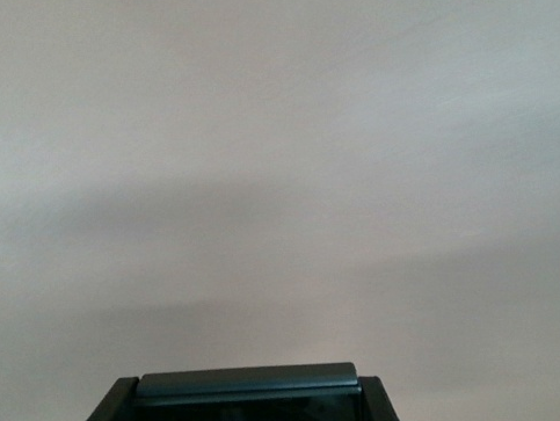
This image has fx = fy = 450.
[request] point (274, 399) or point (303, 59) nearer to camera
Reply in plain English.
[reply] From the camera's viewpoint, the closer of point (274, 399) and point (303, 59) is point (274, 399).
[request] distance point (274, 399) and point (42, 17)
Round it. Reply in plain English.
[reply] Taking depth into account, point (274, 399) and point (42, 17) are 26 cm apart.
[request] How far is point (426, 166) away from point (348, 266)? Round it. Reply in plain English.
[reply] A string stretched from point (426, 166) to point (348, 266) would measure 8 cm.
